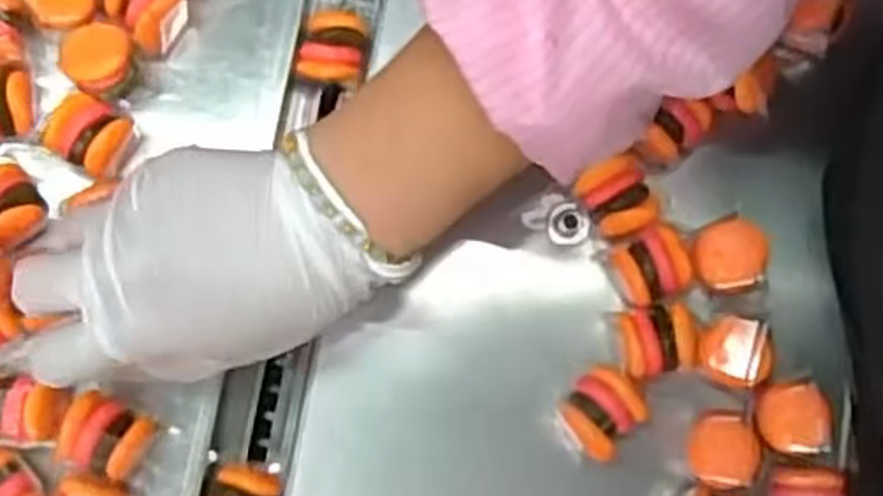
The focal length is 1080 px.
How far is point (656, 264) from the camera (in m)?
0.44
